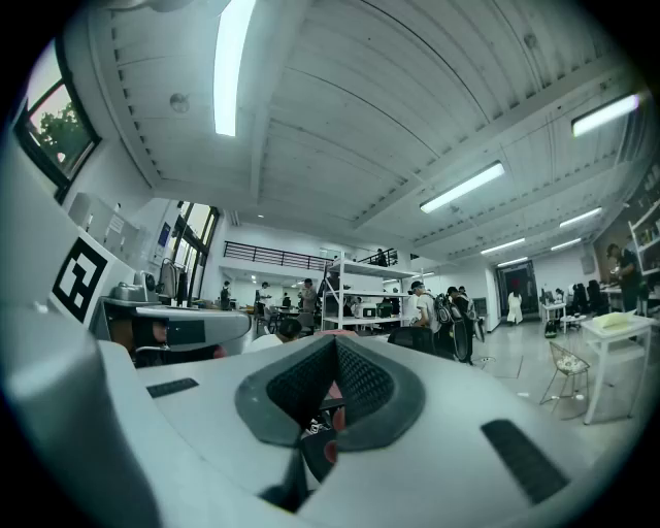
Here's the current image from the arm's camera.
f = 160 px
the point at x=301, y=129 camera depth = 1.33 metres
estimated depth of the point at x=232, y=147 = 1.47 metres
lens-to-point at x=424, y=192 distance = 2.10 metres
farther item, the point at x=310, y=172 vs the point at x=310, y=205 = the point at x=310, y=205
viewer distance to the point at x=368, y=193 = 2.29 metres
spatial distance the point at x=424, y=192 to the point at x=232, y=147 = 2.74 metres
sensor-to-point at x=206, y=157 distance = 1.54 metres
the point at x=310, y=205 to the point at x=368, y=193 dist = 1.04 metres
